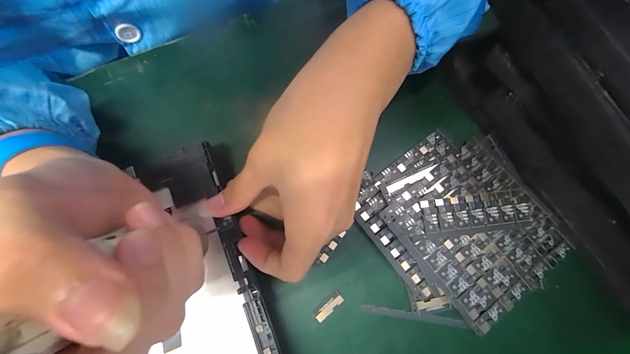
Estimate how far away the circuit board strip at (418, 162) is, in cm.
22.4
